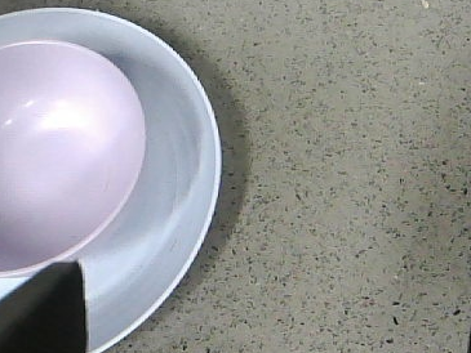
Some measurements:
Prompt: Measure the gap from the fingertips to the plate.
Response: Looks like 10.3 inches.

